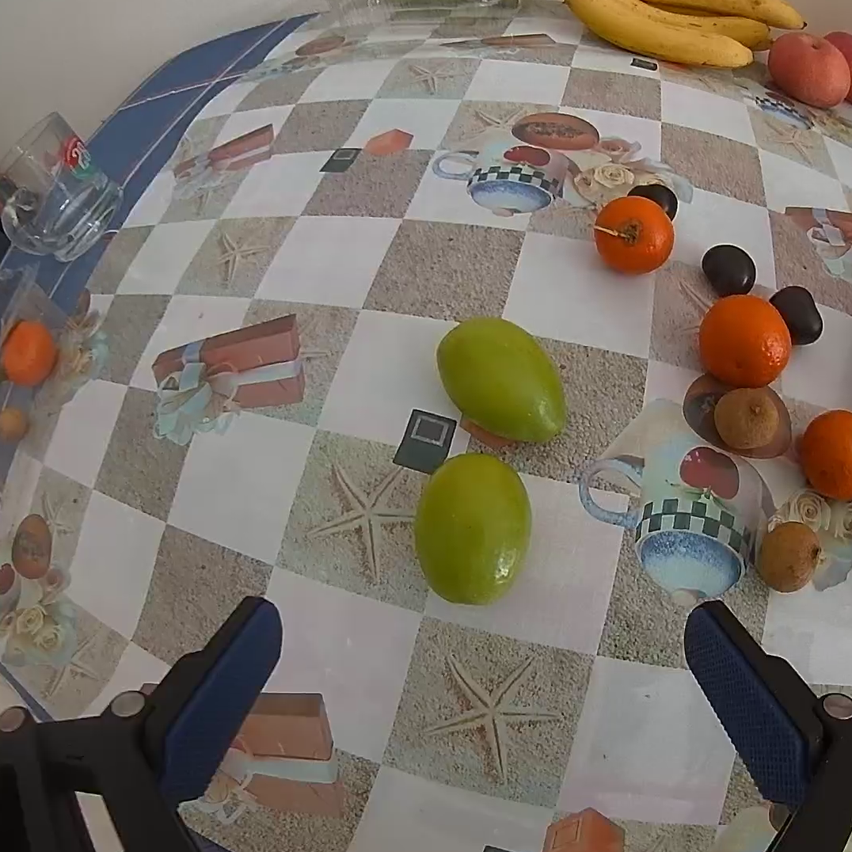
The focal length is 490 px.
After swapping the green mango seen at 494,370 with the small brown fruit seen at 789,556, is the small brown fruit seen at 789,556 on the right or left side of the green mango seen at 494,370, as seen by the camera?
Left.
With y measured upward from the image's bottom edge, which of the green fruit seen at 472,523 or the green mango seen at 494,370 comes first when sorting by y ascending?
The green fruit.
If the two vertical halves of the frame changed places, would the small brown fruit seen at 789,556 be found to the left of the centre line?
Yes.
